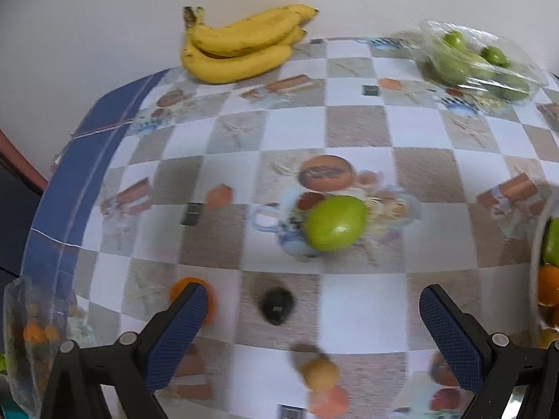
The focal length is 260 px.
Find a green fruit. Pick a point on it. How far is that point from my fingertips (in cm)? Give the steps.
Where the fingertips would meet: at (311, 276), depth ≈ 13.1 cm
Green fruit: at (336, 221), depth ≈ 17.4 cm
Forward = object depth − fingertip depth = 17.4 − 13.1 = 4.3 cm
Right of the fingertips ≈ 1.7 cm
Down from the fingertips ≈ -2.7 cm
Total distance = √(forward² + right² + down²) = √(4.3² + 1.7² + (-2.7)²) = 5.4 cm
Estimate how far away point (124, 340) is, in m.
0.058
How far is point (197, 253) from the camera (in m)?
0.209
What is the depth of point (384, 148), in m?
0.235
